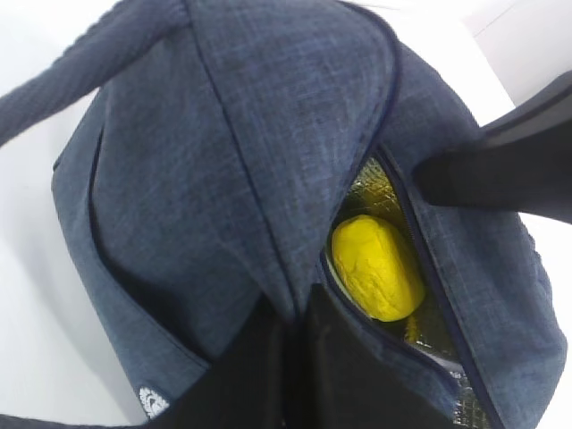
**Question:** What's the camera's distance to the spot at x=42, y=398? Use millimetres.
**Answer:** Roughly 203 mm from the viewpoint.

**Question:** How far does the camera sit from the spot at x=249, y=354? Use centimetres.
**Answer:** About 8.2 cm.

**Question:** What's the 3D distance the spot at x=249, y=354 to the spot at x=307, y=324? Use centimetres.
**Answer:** It's about 1.6 cm.

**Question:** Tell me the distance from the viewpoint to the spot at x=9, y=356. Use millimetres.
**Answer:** About 203 mm from the camera.

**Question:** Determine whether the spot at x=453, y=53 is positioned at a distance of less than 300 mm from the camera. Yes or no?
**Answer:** no

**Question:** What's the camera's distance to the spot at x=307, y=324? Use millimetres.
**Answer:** About 93 mm.

